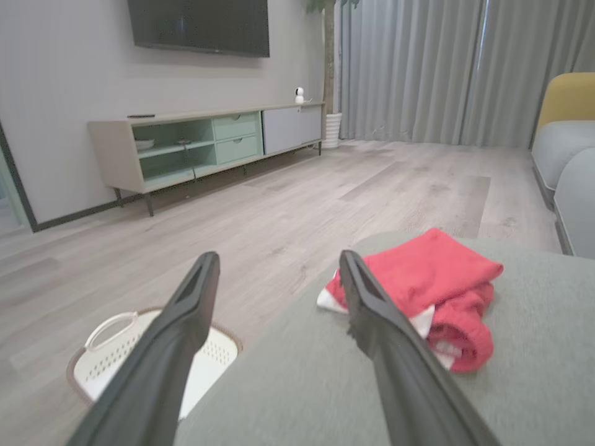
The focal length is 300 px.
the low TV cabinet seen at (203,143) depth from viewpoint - 1.82m
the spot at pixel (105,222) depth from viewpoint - 1.56m
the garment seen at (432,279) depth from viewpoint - 0.29m
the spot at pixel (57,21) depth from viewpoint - 1.38m
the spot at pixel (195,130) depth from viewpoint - 1.89m
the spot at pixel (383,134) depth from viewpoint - 3.72m
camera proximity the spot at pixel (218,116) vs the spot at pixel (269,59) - the spot at pixel (218,116)
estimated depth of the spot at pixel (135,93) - 1.76m
